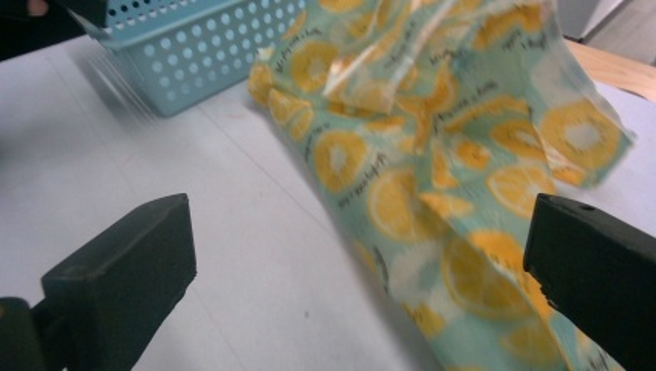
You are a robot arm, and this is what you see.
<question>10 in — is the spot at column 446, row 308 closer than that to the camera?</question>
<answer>Yes.</answer>
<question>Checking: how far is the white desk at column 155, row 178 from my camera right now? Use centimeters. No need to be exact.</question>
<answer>Approximately 28 cm.</answer>
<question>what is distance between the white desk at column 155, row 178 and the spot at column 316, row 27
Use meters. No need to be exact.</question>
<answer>Somewhere around 0.18 m.</answer>
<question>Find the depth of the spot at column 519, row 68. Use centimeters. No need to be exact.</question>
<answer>Maybe 20 cm.</answer>
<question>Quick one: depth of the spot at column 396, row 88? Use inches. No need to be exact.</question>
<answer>Maybe 9 in.</answer>
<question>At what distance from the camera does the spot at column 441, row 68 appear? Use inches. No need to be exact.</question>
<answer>Its depth is about 8 in.</answer>
